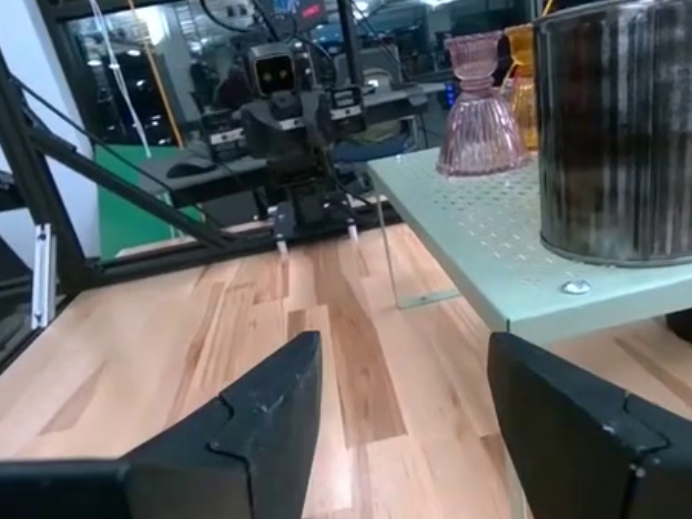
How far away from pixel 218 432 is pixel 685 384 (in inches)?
14.37

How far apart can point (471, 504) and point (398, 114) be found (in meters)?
1.07

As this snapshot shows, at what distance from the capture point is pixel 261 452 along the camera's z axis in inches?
2.47

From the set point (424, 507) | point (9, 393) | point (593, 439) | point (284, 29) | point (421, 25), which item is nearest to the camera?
point (593, 439)

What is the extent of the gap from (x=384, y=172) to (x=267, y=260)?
366mm

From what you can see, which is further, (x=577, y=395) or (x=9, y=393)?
(x=9, y=393)

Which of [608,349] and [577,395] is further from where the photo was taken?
[608,349]

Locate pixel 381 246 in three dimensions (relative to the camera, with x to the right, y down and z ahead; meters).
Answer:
(0.049, -0.018, 0.687)

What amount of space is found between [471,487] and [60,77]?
12.737 feet

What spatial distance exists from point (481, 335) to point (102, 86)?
13.428 feet

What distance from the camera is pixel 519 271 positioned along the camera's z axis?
19.2 centimetres

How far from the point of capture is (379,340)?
461 millimetres

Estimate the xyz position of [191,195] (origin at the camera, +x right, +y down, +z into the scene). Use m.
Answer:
(-0.340, -0.140, 1.114)

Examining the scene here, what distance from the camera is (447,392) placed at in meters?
0.37

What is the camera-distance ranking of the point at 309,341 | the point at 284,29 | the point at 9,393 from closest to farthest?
the point at 309,341 < the point at 9,393 < the point at 284,29

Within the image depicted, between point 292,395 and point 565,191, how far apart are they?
150 mm

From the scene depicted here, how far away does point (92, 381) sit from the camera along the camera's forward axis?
497mm

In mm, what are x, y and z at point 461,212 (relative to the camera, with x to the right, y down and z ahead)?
(63, -26, 272)

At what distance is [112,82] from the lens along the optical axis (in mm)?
3780

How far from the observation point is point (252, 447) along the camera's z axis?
60 mm

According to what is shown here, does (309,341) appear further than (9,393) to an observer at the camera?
No

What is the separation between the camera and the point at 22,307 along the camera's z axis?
752mm

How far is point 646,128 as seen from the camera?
15.7 centimetres
